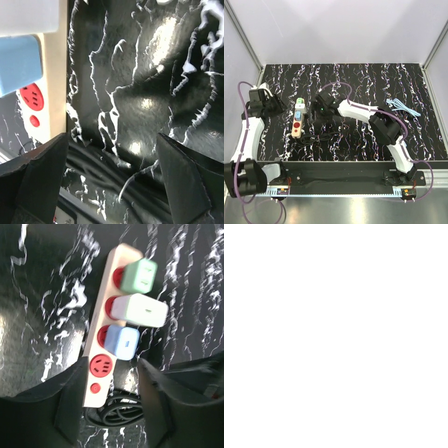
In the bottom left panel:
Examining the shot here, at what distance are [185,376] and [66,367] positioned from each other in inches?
6.94

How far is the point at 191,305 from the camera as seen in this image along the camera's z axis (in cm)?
37.1

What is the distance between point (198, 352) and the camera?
1.296ft

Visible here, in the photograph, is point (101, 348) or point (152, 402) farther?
point (101, 348)

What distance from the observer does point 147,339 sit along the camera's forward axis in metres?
0.339

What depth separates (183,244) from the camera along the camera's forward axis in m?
0.344

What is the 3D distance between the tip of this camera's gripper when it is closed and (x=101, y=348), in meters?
0.125

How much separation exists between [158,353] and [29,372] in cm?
22.9

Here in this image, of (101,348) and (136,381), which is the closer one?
(101,348)

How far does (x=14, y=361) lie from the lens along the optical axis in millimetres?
256

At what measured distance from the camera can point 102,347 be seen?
0.893ft

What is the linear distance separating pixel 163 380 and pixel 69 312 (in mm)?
212

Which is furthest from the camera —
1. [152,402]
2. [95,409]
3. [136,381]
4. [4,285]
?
[136,381]

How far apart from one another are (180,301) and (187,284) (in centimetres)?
3.9

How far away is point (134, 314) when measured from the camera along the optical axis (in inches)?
8.66

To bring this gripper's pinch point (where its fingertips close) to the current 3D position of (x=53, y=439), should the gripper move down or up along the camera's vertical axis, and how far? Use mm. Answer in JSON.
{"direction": "down", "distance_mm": 20}

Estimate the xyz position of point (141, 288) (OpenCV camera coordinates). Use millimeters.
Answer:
(38, -62, 234)

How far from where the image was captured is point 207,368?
223 mm

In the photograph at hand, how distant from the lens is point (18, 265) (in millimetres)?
244

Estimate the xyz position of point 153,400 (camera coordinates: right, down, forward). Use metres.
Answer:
(0.021, 0.032, 0.090)

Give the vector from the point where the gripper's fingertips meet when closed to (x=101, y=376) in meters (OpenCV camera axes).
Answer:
(-0.016, 0.041, 0.128)

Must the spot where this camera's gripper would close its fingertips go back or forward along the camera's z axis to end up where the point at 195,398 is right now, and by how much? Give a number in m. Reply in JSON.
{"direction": "back", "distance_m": 0.081}

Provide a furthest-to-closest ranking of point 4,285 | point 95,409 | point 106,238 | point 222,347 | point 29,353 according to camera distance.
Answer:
1. point 222,347
2. point 95,409
3. point 106,238
4. point 29,353
5. point 4,285

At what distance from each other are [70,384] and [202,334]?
0.374 metres

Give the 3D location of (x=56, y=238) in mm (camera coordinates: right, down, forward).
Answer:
(-78, -138, 258)

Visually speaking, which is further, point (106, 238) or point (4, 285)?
point (106, 238)

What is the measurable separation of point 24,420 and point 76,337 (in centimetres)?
23.8
